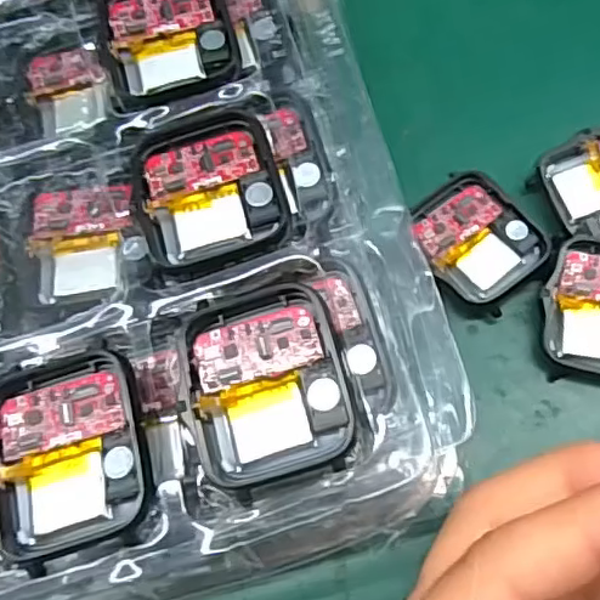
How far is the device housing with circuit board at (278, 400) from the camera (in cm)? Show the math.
Opposite edges: (235, 300), (294, 475)
Real size: about 4.4 cm
Size in the image = sqrt((294 - 235)^2 + (475 - 300)^2) = 185 px
Focal length: about 680 px
Depth = focal length * real size / size in the image = 680 * 4.4 / 185 = 16.2 cm
